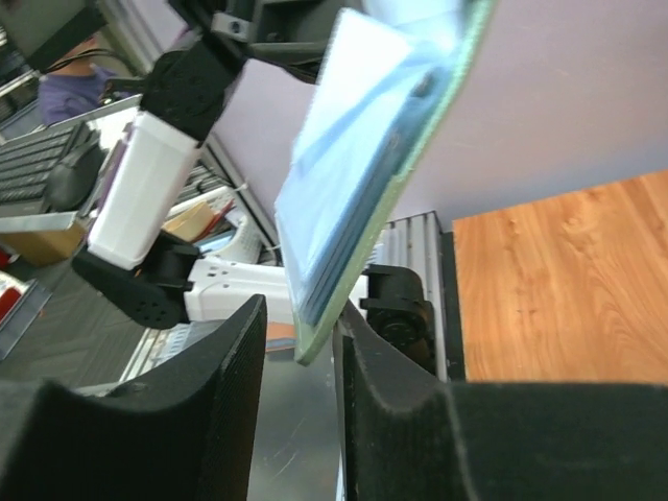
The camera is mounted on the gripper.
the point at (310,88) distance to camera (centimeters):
66.2
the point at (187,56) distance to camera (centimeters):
31.2
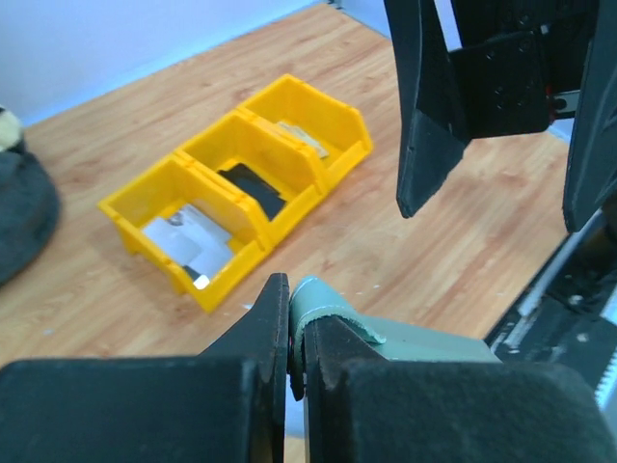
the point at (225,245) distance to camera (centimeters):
55.0
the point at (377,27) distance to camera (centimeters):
94.6
